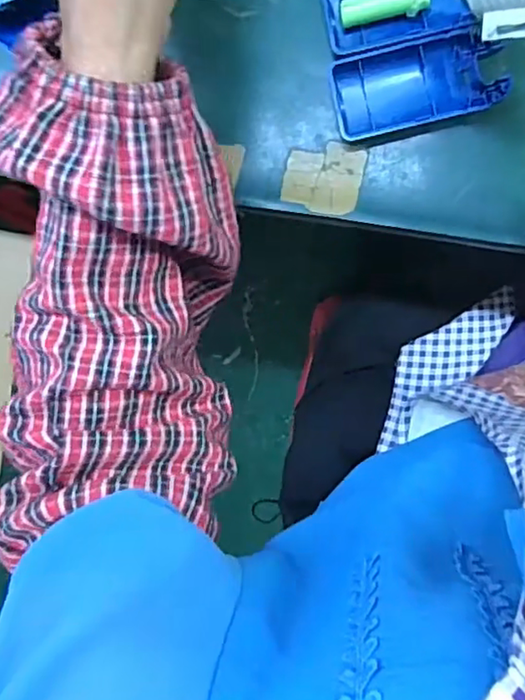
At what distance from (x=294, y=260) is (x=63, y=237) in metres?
0.804

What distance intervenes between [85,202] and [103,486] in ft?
0.389

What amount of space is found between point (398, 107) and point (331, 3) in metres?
0.067

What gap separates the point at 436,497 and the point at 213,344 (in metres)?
0.784

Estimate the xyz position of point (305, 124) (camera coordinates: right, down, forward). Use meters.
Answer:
(0.025, -0.129, 0.327)

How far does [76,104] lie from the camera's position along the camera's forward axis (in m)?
0.222

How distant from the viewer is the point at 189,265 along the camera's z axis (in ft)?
1.089

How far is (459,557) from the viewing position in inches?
10.77

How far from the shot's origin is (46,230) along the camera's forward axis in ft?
0.844

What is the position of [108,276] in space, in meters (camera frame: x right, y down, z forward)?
(-0.068, -0.034, 0.267)

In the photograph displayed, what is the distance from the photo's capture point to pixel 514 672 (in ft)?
0.618

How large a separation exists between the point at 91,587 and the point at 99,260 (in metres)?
0.129

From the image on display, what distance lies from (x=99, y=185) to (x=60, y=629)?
0.159m

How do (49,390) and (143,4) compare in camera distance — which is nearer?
(143,4)

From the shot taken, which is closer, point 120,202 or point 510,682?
point 510,682

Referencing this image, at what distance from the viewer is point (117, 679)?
0.212m

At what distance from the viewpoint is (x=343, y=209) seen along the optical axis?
12.84 inches

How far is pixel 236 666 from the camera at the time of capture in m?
0.238

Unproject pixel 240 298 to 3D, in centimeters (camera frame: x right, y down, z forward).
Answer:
(-3.7, -9.7, 106.1)

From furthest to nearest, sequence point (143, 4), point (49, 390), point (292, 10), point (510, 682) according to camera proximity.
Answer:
point (292, 10), point (49, 390), point (143, 4), point (510, 682)

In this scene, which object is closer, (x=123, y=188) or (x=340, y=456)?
(x=123, y=188)

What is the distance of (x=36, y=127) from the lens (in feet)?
0.740

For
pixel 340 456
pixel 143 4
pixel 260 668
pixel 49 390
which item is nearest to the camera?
pixel 143 4
